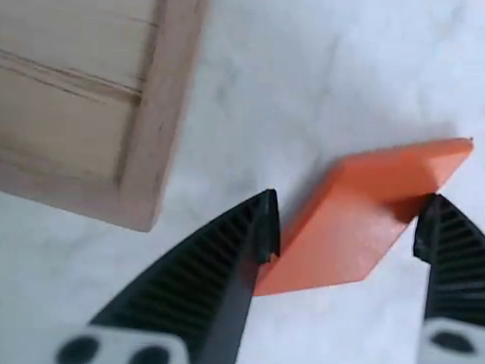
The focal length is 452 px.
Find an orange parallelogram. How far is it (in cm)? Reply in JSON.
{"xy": [364, 232], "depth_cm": 12.2}
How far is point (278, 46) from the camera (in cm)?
11.7
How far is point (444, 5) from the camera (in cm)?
11.4
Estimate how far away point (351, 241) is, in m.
0.123
